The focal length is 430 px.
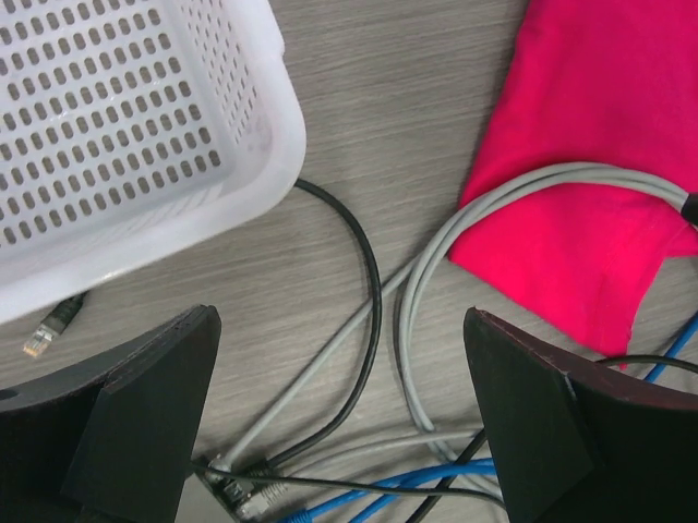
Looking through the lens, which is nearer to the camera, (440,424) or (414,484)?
(414,484)

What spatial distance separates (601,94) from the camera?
0.960 ft

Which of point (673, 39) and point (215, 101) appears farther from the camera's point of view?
point (673, 39)

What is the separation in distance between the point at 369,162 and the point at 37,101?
0.675 ft

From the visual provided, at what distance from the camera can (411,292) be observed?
0.947 ft

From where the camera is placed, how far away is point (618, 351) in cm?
31.0

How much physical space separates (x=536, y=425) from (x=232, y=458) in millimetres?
242

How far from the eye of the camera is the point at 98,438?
0.08m

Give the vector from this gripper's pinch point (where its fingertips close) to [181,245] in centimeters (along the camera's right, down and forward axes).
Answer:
(-6.6, -2.6, 2.7)

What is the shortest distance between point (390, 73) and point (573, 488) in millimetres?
275

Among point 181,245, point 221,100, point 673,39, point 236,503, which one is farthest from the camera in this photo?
point 673,39

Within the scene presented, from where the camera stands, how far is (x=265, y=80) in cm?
17.9

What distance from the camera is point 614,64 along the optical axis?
0.949 ft

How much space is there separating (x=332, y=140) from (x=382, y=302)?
0.383 feet

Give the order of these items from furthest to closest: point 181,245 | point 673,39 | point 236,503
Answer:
1. point 673,39
2. point 236,503
3. point 181,245

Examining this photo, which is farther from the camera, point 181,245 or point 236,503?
point 236,503

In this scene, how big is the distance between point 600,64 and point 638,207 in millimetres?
103

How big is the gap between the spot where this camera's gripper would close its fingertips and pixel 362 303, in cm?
15.1

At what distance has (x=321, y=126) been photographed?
0.944ft

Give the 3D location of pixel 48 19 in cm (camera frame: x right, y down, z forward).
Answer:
(-17.7, -14.4, 24.8)

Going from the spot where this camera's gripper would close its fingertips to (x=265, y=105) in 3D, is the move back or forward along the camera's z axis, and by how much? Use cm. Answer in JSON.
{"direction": "forward", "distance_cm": 3.2}

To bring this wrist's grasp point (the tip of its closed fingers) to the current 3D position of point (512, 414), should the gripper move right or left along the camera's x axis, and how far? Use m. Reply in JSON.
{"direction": "right", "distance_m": 0.045}

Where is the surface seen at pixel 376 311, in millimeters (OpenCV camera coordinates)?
(18, 32, 290)

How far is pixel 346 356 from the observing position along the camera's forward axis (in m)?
0.30

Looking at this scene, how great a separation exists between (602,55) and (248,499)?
1.242 ft

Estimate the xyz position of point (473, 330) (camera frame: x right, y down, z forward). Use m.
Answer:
(0.041, 0.022, 0.140)

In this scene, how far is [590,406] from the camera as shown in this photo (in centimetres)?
7.4
